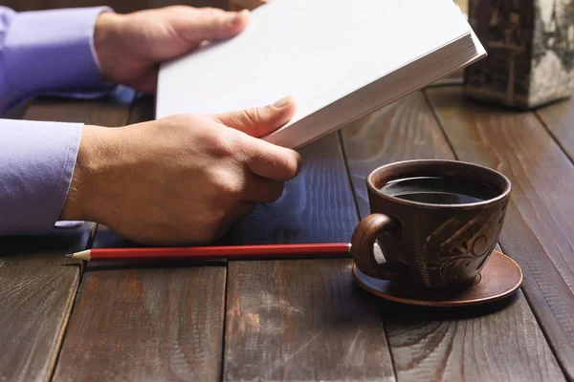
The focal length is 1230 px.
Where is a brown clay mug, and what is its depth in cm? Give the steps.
Location: (431, 222)
Edges: (351, 251), (508, 194)
Apparent span = √((508 - 351)² + (251 - 194)²) = 167 px
Actual span ≈ 9.1 cm
Distance from the camera = focal length × actual span / apparent span = 1230 × 9.1 / 167 = 67.0 cm
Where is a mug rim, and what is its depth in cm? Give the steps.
Location: (439, 161)
Edges: (366, 180), (510, 186)
Apparent span = √((510 - 366)² + (186 - 180)²) = 144 px
Actual span ≈ 7.9 cm
Distance from the camera = focal length × actual span / apparent span = 1230 × 7.9 / 144 = 67.5 cm
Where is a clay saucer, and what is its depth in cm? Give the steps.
Location: (475, 294)
Edges: (364, 288), (521, 281)
Apparent span = √((521 - 364)² + (288 - 281)²) = 157 px
Actual span ≈ 8.7 cm
Distance from the camera = focal length × actual span / apparent span = 1230 × 8.7 / 157 = 68.2 cm
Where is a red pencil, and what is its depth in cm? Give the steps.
Location: (217, 252)
Edges: (68, 256), (349, 250)
Apparent span = √((349 - 68)² + (256 - 250)²) = 281 px
Actual span ≈ 16.9 cm
Distance from the camera = focal length × actual span / apparent span = 1230 × 16.9 / 281 = 74.0 cm
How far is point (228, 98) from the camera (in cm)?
85.5
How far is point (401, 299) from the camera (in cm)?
67.5
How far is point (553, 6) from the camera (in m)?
1.044
